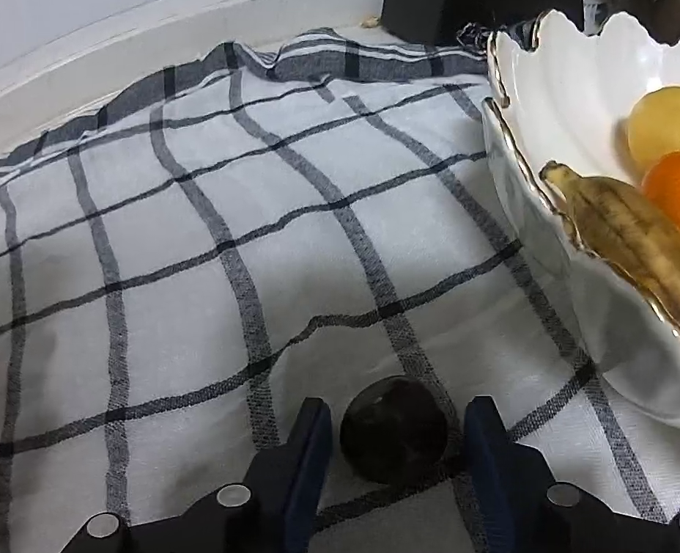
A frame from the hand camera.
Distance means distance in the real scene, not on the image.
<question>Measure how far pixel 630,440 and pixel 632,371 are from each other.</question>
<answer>Approximately 5 centimetres</answer>
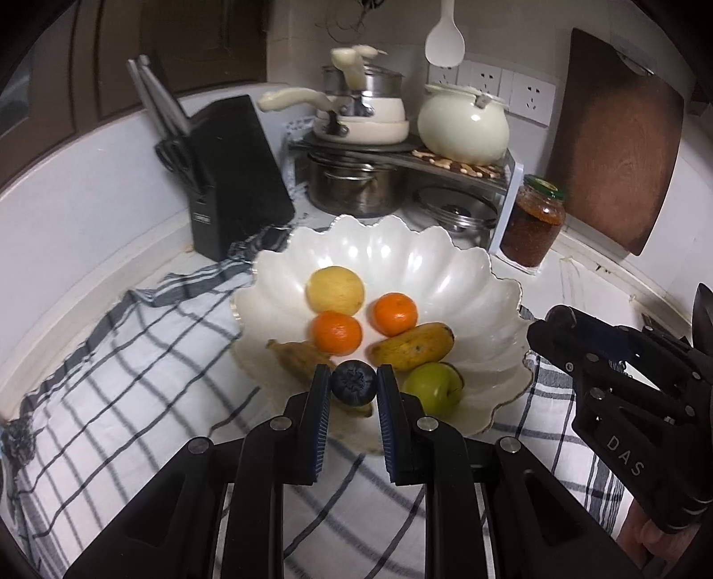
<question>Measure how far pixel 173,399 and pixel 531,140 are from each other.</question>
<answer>Approximately 70 centimetres</answer>
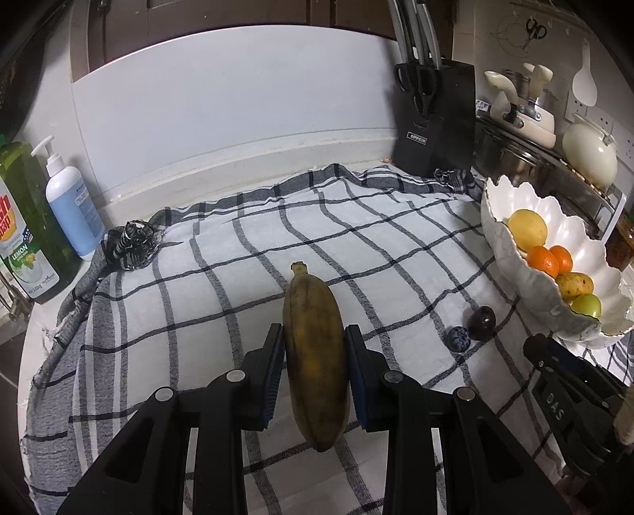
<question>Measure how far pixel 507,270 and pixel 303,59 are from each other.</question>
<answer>Approximately 38 centimetres</answer>
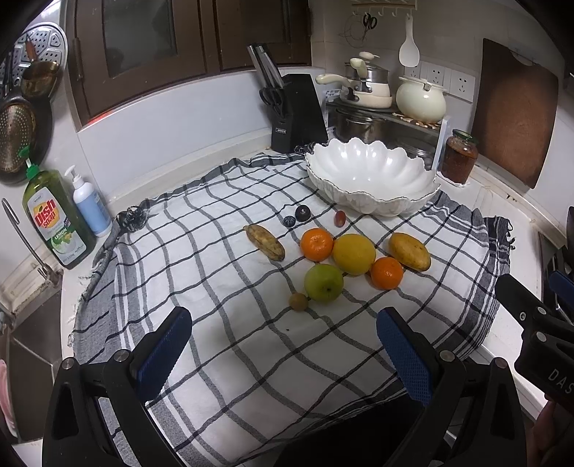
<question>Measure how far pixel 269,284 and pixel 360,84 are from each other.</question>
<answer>Approximately 63 centimetres</answer>
